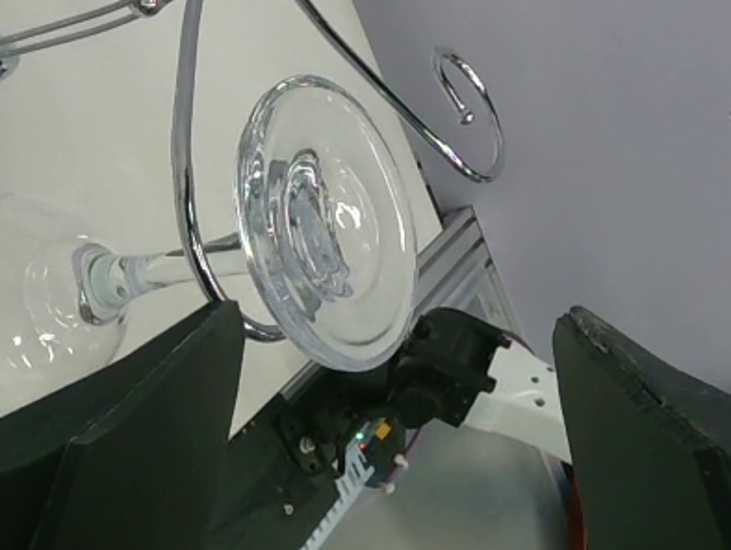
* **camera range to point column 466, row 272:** 86.8 centimeters
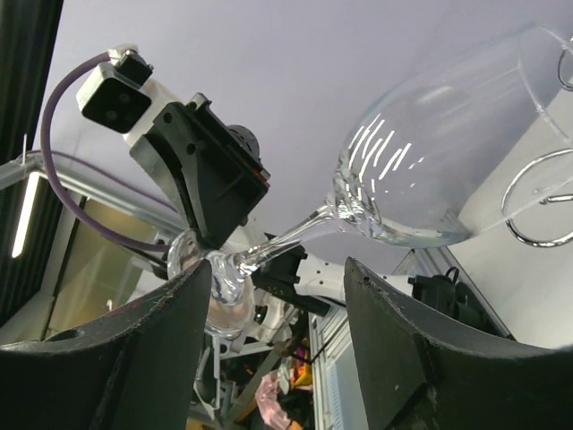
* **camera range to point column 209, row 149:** 27.3 centimeters
